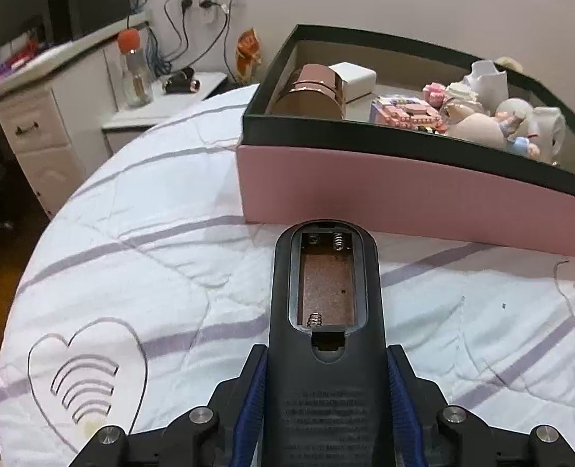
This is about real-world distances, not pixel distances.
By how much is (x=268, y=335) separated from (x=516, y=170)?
13.6 cm

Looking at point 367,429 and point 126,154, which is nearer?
point 367,429

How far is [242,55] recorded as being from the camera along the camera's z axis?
91.6cm

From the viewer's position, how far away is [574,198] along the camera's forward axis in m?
0.12

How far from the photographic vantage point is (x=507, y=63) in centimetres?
67.3

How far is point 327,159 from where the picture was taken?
0.14 metres

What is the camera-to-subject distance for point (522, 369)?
0.11 m

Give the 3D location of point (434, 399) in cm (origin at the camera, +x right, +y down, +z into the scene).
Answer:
(3.9, 4.5, 7.2)

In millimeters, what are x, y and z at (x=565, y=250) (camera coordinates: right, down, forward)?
(179, 5, 151)

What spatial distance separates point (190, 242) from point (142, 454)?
0.10m

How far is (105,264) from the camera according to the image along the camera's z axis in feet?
0.47

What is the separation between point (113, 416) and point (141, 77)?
3.383ft

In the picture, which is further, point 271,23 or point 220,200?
point 271,23

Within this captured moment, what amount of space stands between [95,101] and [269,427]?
1.04m

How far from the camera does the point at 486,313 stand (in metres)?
0.13

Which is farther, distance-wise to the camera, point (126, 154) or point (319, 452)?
point (126, 154)

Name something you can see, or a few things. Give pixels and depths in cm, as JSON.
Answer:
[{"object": "pink box", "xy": [435, 200], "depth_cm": 14.2}, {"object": "black remote control", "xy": [326, 398], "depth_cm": 8.9}]

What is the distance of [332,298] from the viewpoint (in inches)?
4.66
